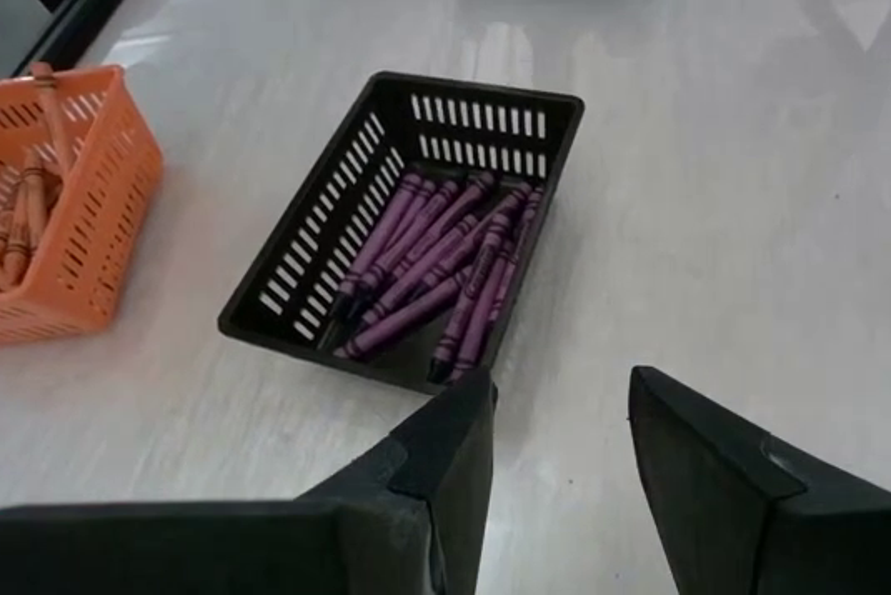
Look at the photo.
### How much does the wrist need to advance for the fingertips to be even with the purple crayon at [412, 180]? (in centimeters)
20.5 cm

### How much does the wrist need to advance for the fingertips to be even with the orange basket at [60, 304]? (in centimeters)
13.7 cm

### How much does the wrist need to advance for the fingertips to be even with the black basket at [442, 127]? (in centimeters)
21.1 cm

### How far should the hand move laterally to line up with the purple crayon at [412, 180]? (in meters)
0.065 m to the left

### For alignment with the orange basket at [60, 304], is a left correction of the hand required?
yes

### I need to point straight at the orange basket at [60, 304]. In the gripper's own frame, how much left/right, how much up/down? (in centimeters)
22.2 cm to the left and 3.2 cm down

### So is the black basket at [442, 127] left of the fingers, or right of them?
left

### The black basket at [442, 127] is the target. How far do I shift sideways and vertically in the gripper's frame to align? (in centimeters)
4.9 cm to the left and 4.3 cm up

